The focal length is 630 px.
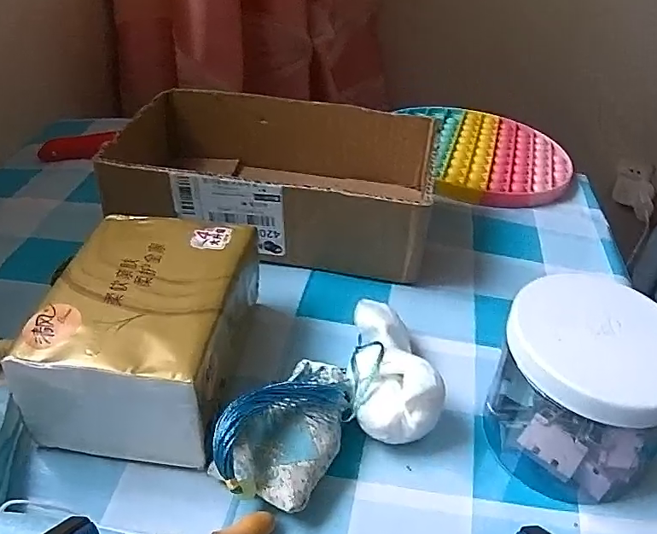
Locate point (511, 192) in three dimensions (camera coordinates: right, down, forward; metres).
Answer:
(0.156, -0.068, 0.531)

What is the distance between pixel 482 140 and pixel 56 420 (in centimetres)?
48.3

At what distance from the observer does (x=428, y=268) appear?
1.455 ft

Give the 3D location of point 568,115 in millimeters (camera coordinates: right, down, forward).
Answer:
(492, -328, 1228)

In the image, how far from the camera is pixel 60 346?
26.5 centimetres

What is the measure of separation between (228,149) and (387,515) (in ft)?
1.163

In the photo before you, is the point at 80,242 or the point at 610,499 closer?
the point at 610,499

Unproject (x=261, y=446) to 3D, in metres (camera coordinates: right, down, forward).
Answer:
(-0.030, 0.080, 0.276)

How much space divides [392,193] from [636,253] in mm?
912

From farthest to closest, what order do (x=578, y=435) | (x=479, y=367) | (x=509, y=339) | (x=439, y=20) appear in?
(x=439, y=20) > (x=479, y=367) > (x=509, y=339) > (x=578, y=435)

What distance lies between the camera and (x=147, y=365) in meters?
0.259

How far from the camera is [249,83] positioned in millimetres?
767

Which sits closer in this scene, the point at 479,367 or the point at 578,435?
the point at 578,435

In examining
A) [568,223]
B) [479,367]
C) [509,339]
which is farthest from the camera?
[568,223]

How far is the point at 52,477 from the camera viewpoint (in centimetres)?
27.5

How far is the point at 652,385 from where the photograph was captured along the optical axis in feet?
0.828

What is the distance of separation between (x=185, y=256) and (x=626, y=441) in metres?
0.236

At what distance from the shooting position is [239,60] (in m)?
0.689

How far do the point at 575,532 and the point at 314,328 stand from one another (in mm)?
190

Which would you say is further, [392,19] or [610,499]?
[392,19]

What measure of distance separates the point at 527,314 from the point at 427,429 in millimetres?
74

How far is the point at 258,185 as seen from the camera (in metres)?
0.396

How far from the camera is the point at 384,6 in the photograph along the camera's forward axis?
1177 mm
